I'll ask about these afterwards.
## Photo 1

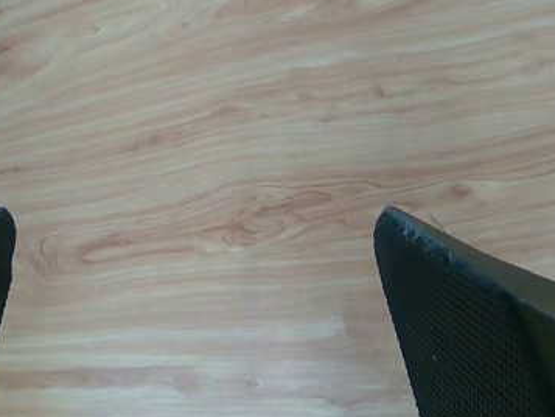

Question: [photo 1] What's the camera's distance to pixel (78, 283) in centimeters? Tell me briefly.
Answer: It's 46.9 cm away.

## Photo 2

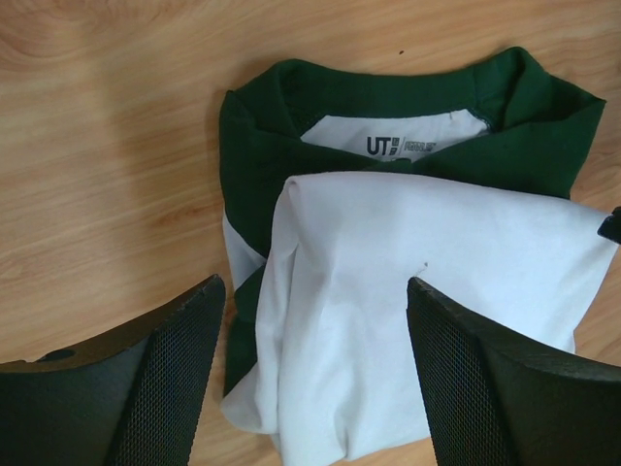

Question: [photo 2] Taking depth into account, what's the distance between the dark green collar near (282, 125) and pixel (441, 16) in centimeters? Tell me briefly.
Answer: The distance is about 11.8 cm.

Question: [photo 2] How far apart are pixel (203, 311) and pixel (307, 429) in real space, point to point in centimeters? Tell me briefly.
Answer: About 13.5 cm, straight-line.

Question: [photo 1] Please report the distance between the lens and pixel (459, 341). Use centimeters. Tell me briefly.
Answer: 11.3 cm, roughly.

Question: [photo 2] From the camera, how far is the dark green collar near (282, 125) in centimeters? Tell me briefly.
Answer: The dark green collar near (282, 125) sits about 18.3 cm away.

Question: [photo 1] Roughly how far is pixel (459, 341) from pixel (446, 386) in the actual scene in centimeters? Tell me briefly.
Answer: Estimated: 1.2 cm.

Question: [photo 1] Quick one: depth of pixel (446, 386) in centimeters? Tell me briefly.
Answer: Estimated at 12.0 cm.

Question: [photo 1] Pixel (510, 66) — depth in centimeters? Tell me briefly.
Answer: Looks like 38.1 cm.

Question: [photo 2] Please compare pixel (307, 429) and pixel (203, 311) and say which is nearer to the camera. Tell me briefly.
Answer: It's pixel (203, 311).

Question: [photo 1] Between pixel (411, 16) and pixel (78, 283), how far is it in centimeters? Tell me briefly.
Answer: Estimated: 31.7 cm.

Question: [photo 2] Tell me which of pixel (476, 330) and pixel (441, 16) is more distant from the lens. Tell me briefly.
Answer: Pixel (441, 16) is more distant.

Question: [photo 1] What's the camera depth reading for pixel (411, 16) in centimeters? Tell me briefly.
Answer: Roughly 40.6 cm.

